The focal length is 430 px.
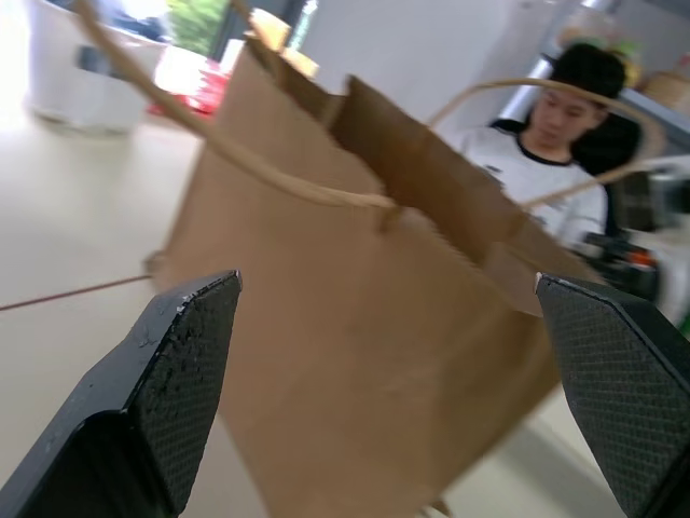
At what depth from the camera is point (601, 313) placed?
3.04 inches

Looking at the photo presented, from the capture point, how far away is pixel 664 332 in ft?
0.219

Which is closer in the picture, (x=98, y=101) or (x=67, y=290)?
(x=67, y=290)

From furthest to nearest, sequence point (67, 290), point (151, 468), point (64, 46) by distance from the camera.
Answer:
1. point (64, 46)
2. point (67, 290)
3. point (151, 468)

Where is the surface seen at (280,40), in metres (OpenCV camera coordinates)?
(-0.107, -0.362, 0.701)

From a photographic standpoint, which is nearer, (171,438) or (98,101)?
(171,438)

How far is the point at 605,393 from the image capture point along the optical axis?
0.074 meters

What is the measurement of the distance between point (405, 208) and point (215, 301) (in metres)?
0.087

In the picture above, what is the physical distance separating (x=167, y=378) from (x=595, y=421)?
7.4 centimetres

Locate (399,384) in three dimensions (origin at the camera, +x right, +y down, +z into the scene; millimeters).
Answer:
(20, 47, 160)

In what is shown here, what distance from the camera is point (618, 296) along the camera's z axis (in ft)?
0.253

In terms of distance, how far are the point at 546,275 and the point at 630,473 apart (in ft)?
0.149

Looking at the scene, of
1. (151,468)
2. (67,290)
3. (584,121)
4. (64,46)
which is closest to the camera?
(151,468)

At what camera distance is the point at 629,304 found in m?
0.074

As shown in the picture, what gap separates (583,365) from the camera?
0.265ft

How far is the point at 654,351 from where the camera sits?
64 mm

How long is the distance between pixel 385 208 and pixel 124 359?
0.108 m

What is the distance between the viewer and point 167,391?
0.208 ft

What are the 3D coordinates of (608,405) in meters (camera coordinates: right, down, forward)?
(0.046, 0.025, 0.073)

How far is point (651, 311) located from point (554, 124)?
3.690ft

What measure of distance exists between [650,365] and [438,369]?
3.62 inches

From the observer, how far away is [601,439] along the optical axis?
7.5cm
